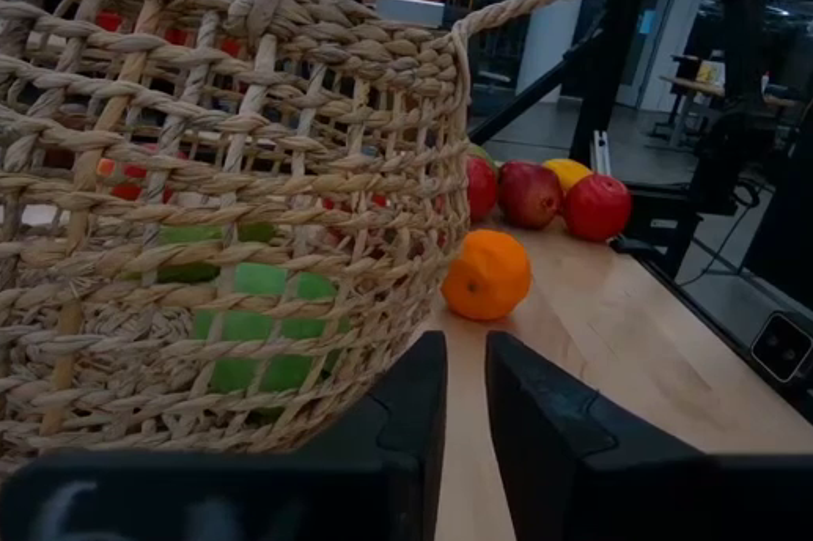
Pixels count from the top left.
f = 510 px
I want to know how far the basket is from the camera. No need to be exact. Spell it out.
One hundred three millimetres.
Teleop here, how wide is the apple at (529, 184) so I can set the jaws? No need to be exact. Spell it out.
Seventy-five millimetres.
